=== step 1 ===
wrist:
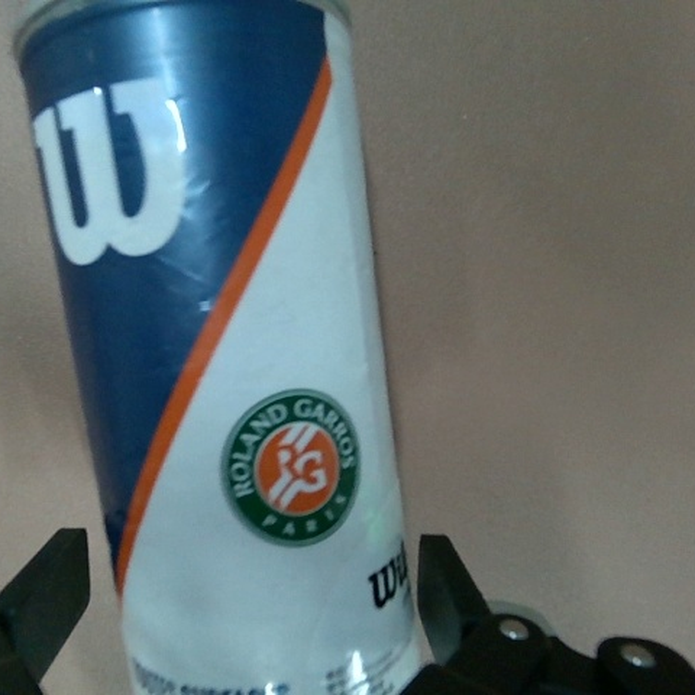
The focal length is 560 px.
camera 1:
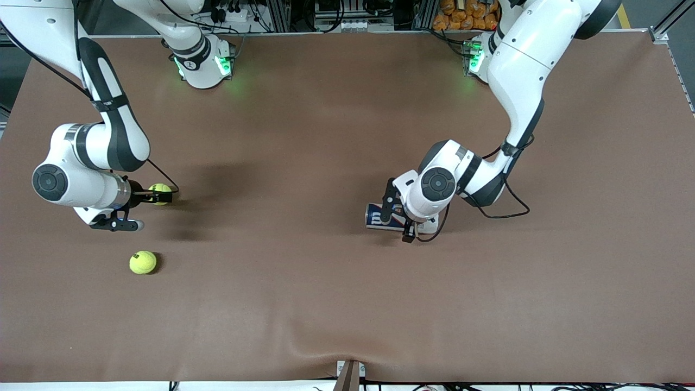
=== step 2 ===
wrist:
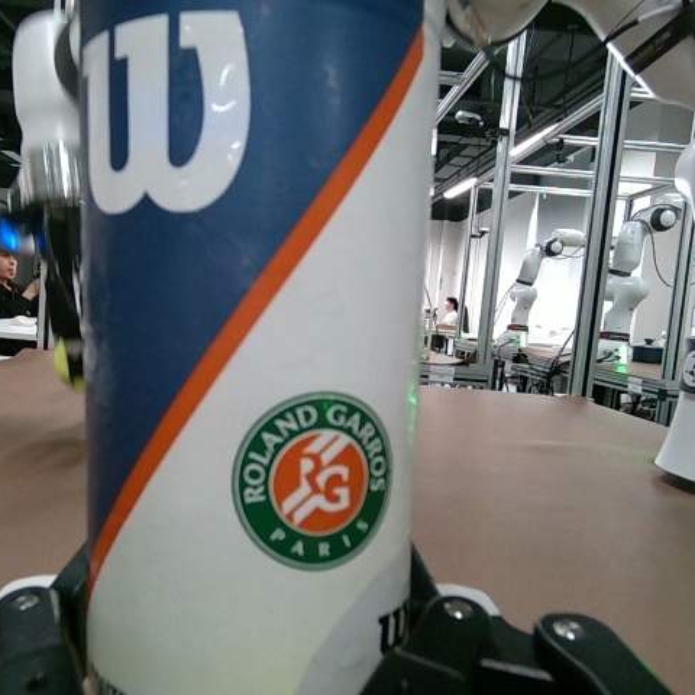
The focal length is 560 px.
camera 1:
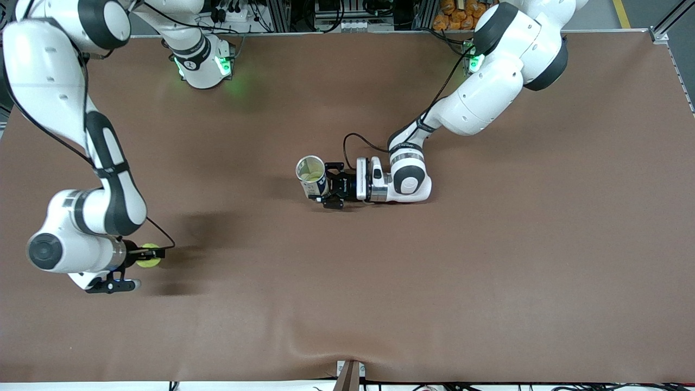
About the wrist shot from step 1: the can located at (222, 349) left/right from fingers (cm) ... 0.2 left
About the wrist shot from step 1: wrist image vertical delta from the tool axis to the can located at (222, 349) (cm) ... 6.8 up
